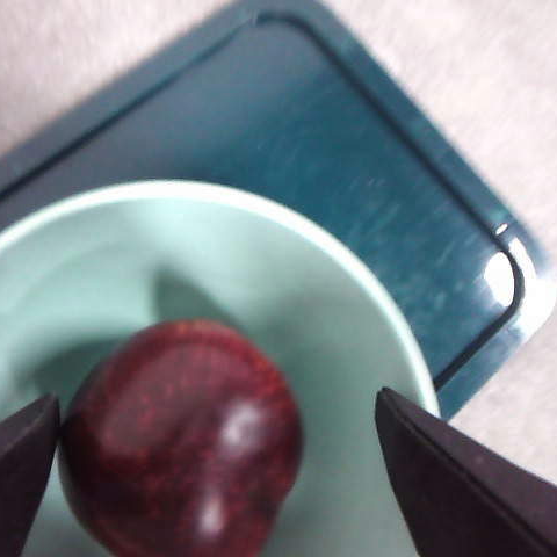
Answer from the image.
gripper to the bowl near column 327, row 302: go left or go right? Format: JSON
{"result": "right"}

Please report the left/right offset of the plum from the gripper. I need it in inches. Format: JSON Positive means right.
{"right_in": -0.4}

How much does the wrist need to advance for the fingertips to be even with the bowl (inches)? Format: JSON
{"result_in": 0.9}

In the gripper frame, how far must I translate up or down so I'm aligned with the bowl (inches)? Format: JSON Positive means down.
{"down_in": -0.7}

